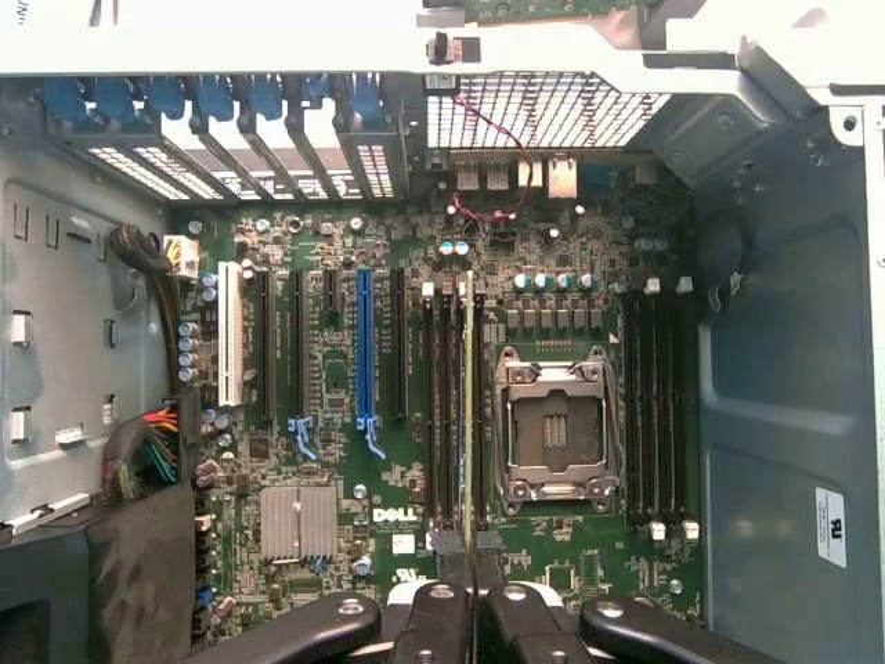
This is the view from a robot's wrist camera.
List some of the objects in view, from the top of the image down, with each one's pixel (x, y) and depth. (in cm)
black cable bundle: [127, 241], 27.4 cm
green computer motherboard: [374, 338], 33.7 cm
black cable bundle: [155, 433], 29.7 cm

